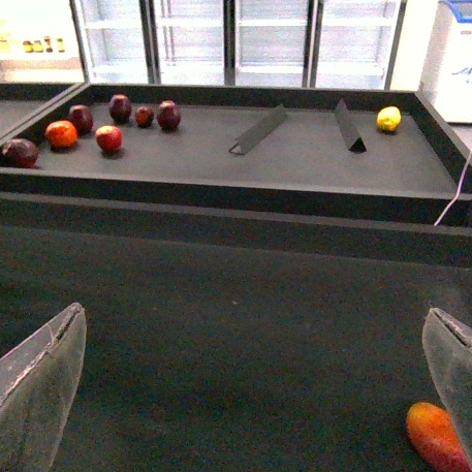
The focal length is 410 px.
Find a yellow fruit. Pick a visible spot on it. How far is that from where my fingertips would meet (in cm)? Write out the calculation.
Where the fingertips would meet: pixel (252, 321), depth ≈ 10.0 cm
Yellow fruit: pixel (387, 119), depth ≈ 125.4 cm
Forward = object depth - fingertip depth = 125.4 - 10.0 = 115.4 cm
Right of the fingertips ≈ 50.6 cm
Down from the fingertips ≈ -35.9 cm
Distance = √(forward² + right² + down²) = √(115.4² + 50.6² + (-35.9)²) = 131.0 cm
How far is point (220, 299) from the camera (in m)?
0.696
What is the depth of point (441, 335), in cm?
9.4
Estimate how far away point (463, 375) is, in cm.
8.5
